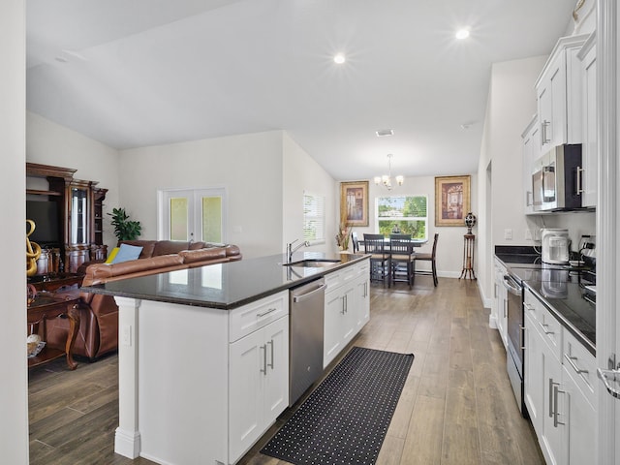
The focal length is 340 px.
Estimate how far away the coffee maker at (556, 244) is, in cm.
296.5
